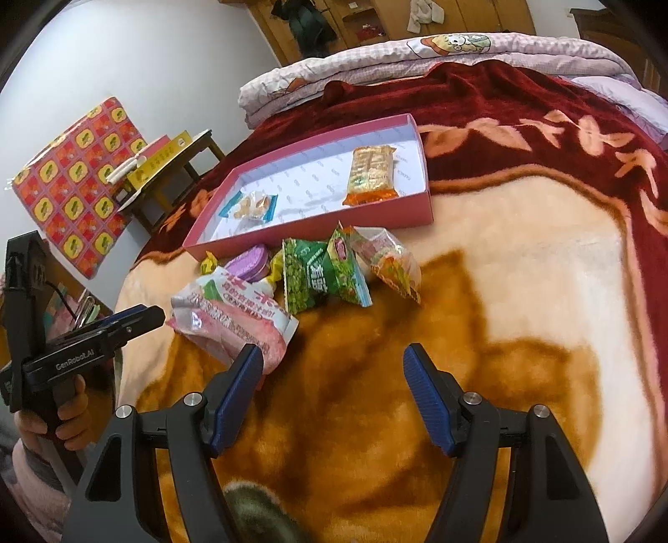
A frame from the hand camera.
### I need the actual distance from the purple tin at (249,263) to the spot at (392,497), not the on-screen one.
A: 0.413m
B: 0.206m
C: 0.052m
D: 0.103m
B

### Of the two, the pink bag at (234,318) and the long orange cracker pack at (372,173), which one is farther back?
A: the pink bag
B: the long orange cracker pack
B

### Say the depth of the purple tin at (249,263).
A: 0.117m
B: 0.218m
B

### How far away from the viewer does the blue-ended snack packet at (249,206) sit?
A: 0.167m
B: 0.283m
B

